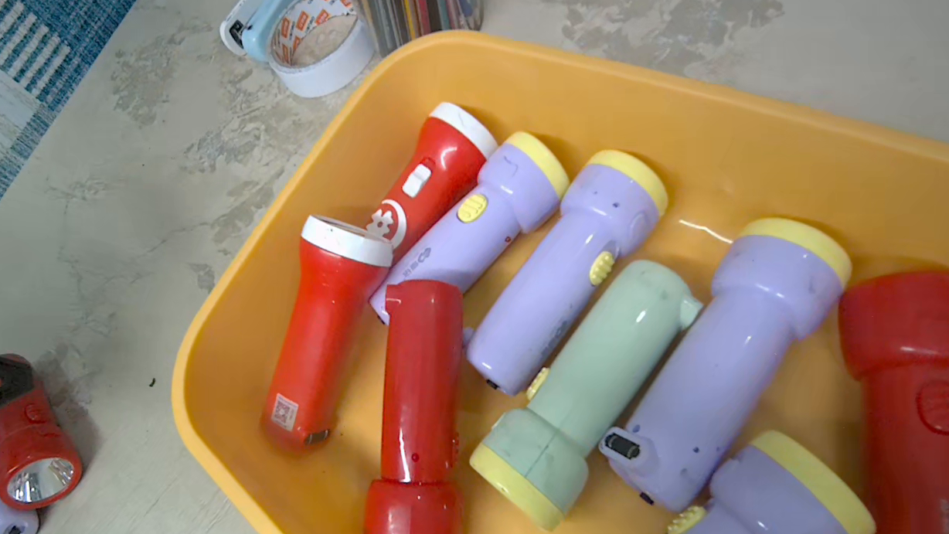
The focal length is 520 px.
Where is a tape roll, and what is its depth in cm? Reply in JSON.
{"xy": [318, 78], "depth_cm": 40.8}
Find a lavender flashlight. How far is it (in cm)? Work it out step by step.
Pixel: (612, 207)
Endpoints: (484, 376), (644, 164)
Size in the image = sqrt((644 - 484)^2 + (376 - 164)^2) = 266 px
Real size ≈ 12.0 cm
Distance = focal length * real size / size in the image = 520 * 12.0 / 266 = 23.5 cm
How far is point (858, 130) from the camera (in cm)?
19.5
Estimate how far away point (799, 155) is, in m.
0.214
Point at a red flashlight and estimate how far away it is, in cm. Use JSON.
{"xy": [916, 320], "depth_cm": 19.6}
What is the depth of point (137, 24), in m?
0.575
